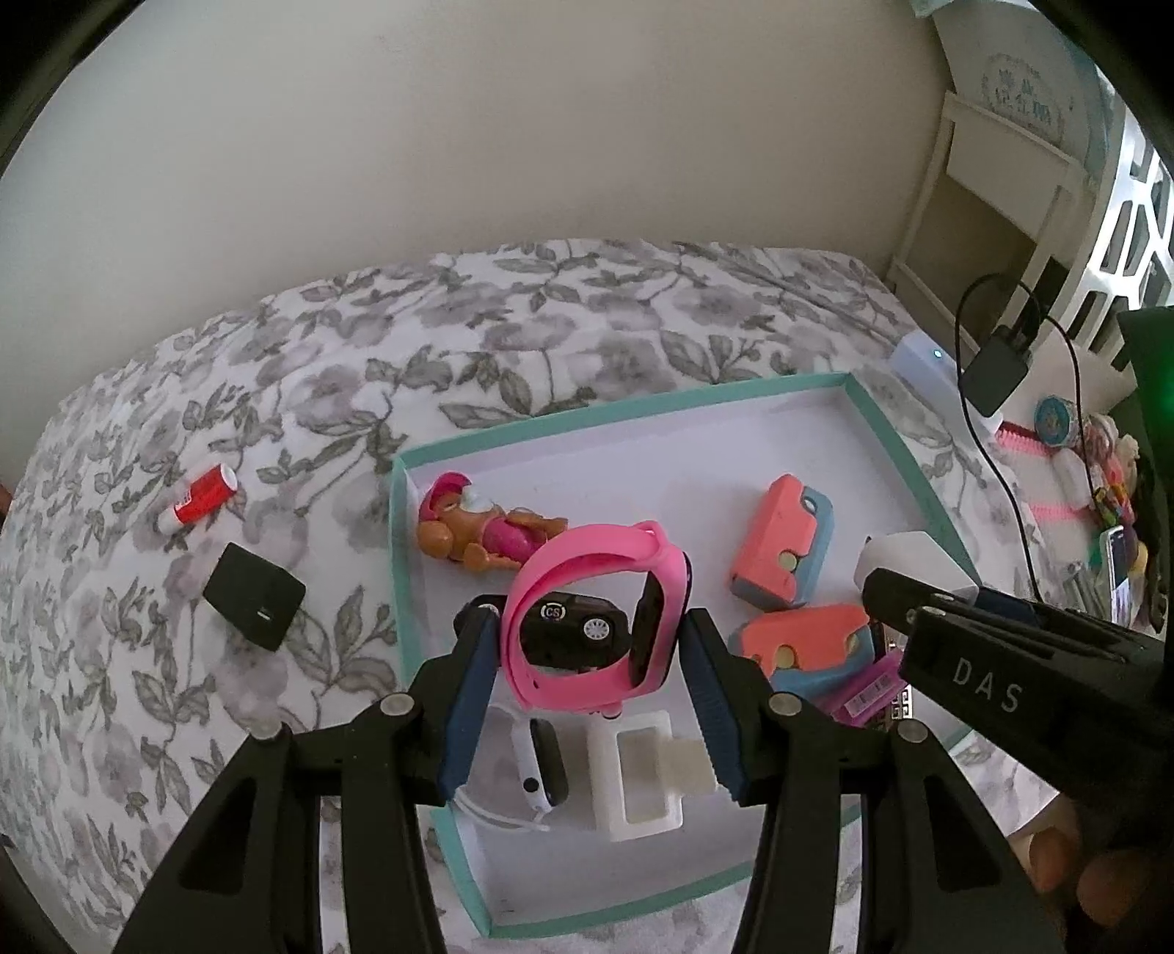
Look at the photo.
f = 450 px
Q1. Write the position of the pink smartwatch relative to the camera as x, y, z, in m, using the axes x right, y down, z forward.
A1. (0.003, 0.011, 0.109)

